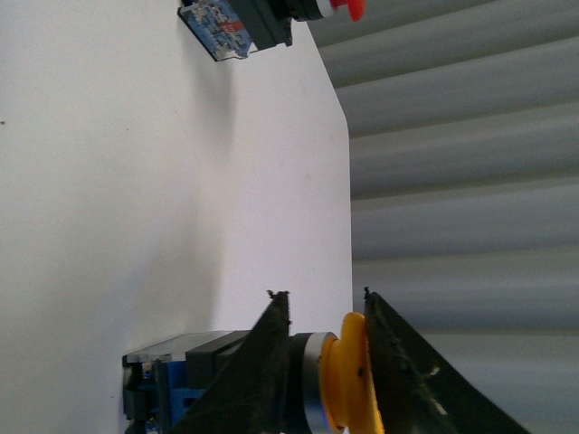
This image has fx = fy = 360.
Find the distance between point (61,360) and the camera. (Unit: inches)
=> 3.9
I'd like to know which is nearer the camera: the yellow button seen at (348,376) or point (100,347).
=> yellow button seen at (348,376)
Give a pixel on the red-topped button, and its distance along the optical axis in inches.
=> (262,23), 6.2 in
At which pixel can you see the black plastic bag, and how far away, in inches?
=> not in the image
